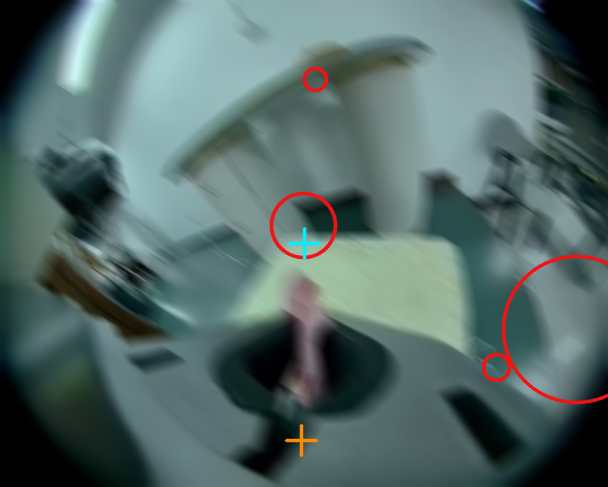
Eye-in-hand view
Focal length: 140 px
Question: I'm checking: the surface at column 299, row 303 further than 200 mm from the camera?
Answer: no

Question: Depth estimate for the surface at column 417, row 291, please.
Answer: 136 mm from the camera.

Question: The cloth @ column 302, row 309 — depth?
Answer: The depth is 100 mm.

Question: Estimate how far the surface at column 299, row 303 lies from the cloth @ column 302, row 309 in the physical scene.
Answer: Around 6 mm.

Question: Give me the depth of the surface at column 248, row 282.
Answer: Depth: 962 mm.

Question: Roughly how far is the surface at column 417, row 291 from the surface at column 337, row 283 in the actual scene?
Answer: The distance is about 103 mm.

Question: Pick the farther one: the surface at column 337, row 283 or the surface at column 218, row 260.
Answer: I'd go with the surface at column 218, row 260.

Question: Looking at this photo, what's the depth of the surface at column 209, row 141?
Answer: It's roughly 376 mm from the lens.

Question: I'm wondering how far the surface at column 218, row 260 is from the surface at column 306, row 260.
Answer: About 1483 mm.

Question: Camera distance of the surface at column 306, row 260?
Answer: Around 255 mm.

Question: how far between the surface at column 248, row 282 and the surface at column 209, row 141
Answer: That's roughly 870 mm.

